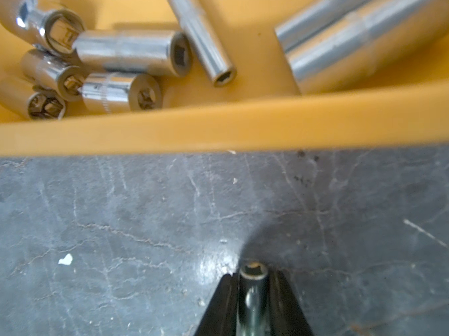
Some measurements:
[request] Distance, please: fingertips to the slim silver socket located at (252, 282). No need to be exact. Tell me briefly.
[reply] 1 centimeter.
